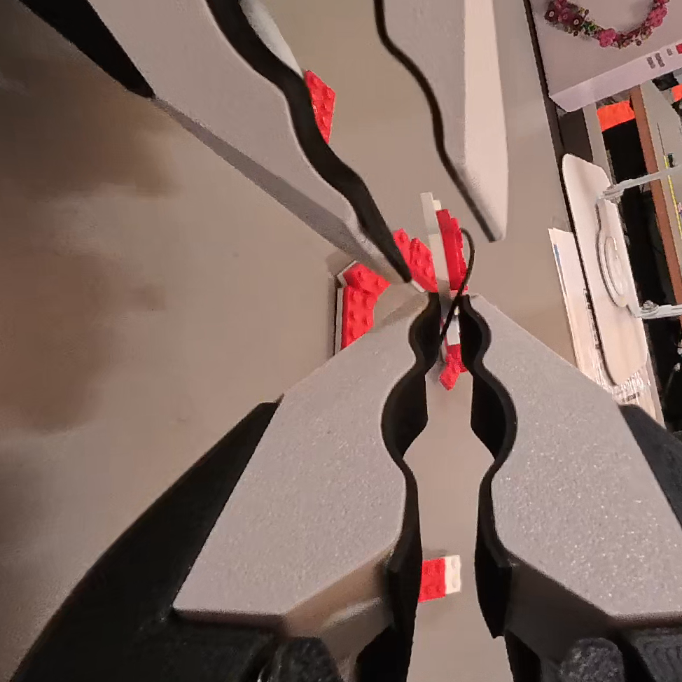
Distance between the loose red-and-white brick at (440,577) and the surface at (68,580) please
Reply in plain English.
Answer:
Straight-line distance, the loose red-and-white brick at (440,577) to the surface at (68,580): 15.0 centimeters.
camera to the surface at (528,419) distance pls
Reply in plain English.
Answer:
Along the camera's viewing axis, the surface at (528,419) is 8.8 centimeters out.
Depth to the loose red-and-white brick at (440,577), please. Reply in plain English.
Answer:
The camera is separated from the loose red-and-white brick at (440,577) by 24.6 centimeters.
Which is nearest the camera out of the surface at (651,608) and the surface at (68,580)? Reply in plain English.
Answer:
Depth-wise, of the surface at (651,608) and the surface at (68,580), the nearer is the surface at (651,608).
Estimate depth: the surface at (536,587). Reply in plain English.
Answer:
The camera sees the surface at (536,587) at a depth of 6.4 centimeters.
